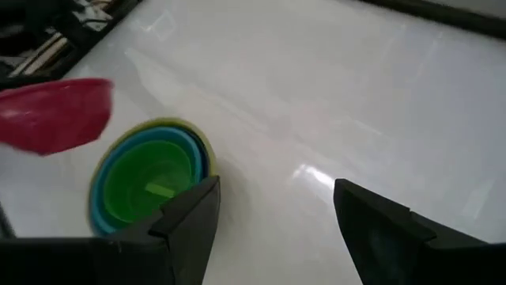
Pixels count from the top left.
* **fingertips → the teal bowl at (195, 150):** 0.227 m.
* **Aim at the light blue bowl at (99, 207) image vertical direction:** Down.
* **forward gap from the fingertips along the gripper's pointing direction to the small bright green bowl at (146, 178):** 0.245 m.
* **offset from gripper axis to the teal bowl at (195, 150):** Left 0.084 m and down 0.065 m.
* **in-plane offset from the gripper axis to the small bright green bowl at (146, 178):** Left 0.172 m and down 0.128 m.
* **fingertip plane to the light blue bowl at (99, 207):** 0.184 m.
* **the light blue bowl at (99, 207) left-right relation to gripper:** Left.
